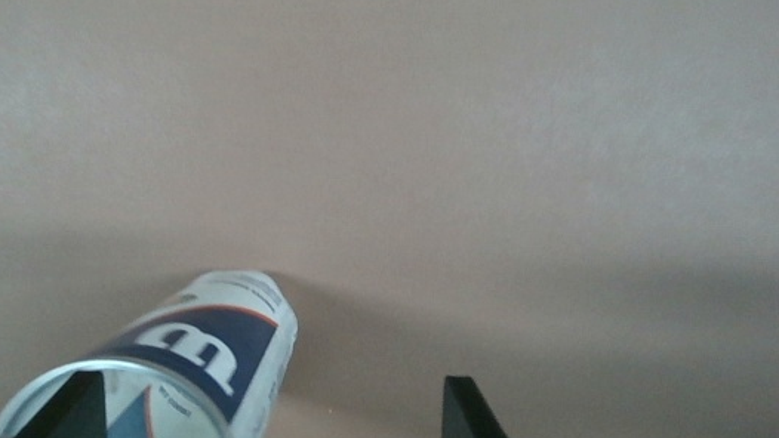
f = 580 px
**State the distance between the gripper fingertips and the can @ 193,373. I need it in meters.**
0.026

